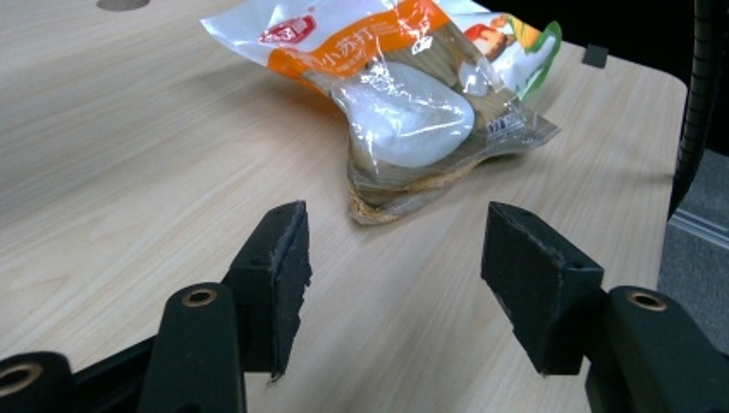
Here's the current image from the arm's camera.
The surface at <305, 105> is at a depth of 28.1 cm.
In terms of distance to the camera, between the surface at <387, 18> and the surface at <236, 179> the larger belongs to the surface at <387, 18>.
The estimated depth of the surface at <470, 40> from the camera is 26.5 cm.
The distance between the lens and the surface at <662, 312> is 6.4 cm.
A string stretched from the surface at <387, 18> to the surface at <305, 105> would measure 8.6 cm.
